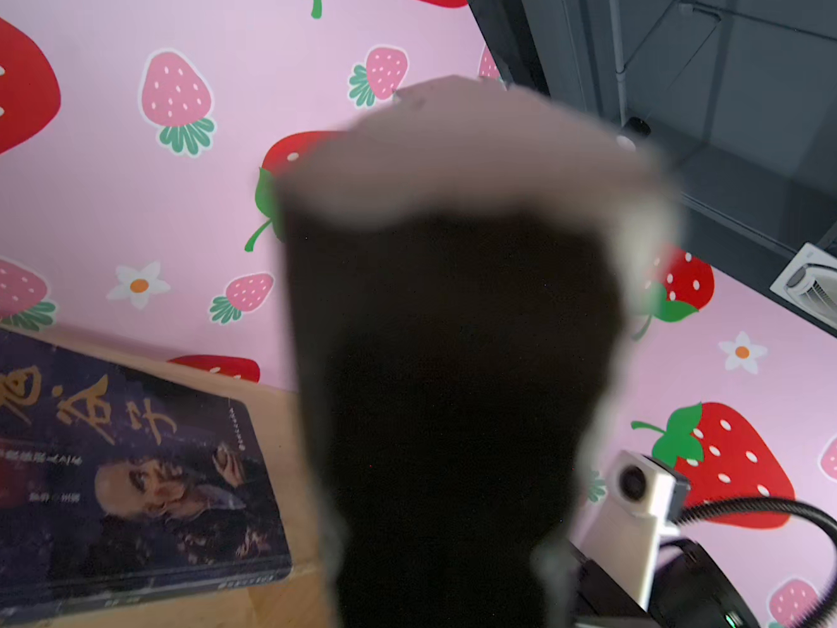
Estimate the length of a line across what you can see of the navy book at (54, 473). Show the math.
Physical size ≈ 14.9 cm
Opposite edges: (38, 339), (72, 611)
Apparent size = sqrt((72 - 38)^2 + (611 - 339)^2) = 274 px
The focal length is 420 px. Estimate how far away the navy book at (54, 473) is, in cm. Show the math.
Depth = focal length * physical size / apparent size = 420 * 14.9 / 274 = 22.8 cm
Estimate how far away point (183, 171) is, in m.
0.475
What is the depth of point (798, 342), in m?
0.658
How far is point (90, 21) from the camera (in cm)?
36.2
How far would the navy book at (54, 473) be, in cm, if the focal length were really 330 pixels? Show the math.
Depth = focal length * physical size / apparent size = 330 * 14.9 / 274 = 17.9 cm
